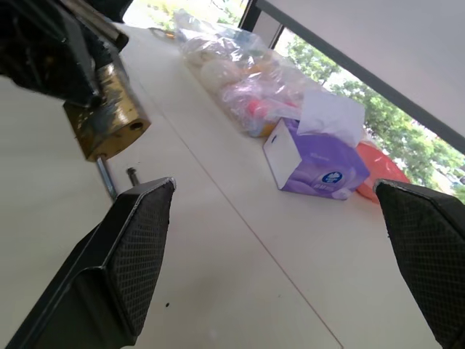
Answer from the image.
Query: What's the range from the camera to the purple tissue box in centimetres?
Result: 39.4 centimeters.
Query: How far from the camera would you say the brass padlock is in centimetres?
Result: 10.6 centimeters.
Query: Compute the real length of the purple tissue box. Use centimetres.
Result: 16.0 centimeters.
